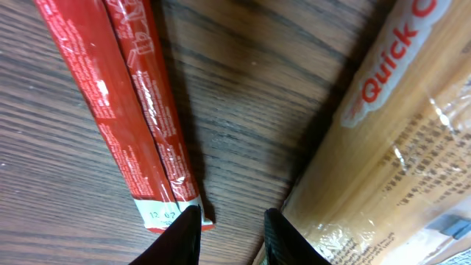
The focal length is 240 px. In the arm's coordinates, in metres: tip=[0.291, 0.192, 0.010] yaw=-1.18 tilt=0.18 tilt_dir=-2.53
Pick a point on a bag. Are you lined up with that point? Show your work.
Bag: at (397, 147)
Going straight down, the gripper lands at: (231, 188)
Error right in the picture ≈ 0.042 m
Error up in the picture ≈ 0.044 m
Picture right, in the arm's axes = (cos(yaw), sin(yaw)) = (cos(-1.18), sin(-1.18)) = (0.381, -0.925)
Picture up, in the arm's axes = (-sin(yaw), cos(yaw)) = (0.925, 0.381)
Move = error right × picture right + error up × picture up = 0.042 × (0.381, -0.925) + 0.044 × (0.925, 0.381) = (0.057, -0.022) m
New position = tip + move = (0.291, 0.192) + (0.057, -0.022) = (0.348, 0.170) m
Distance to move = √(0.057² + (-0.022)²) = 0.061 m
Lined up (within 0.02 m)? 0.061 ≥ 0.02, so no
